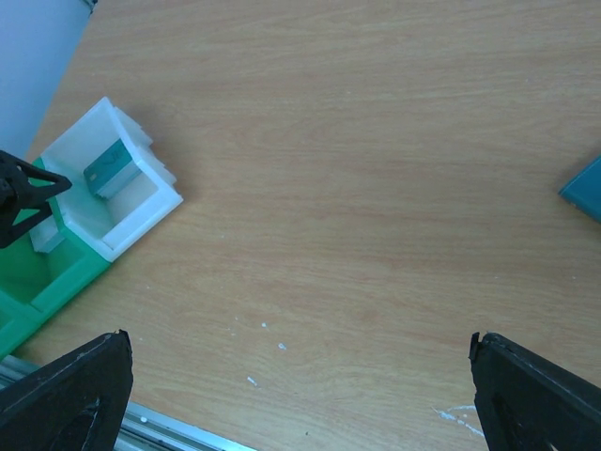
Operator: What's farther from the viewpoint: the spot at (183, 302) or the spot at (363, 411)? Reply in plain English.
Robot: When the spot at (183, 302) and the spot at (363, 411) are compared by camera distance, the farther is the spot at (183, 302).
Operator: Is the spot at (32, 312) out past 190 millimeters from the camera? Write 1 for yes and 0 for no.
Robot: 1
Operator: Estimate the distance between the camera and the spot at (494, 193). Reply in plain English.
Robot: From the viewpoint of this photo, the spot at (494, 193) is 345 millimeters away.
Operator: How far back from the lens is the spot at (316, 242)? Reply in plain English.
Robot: In camera coordinates, the spot at (316, 242) has a depth of 392 millimeters.
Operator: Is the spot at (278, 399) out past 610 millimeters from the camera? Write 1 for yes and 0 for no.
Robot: 0
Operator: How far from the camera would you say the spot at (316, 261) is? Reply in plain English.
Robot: The distance between the lens and the spot at (316, 261) is 385 millimeters.
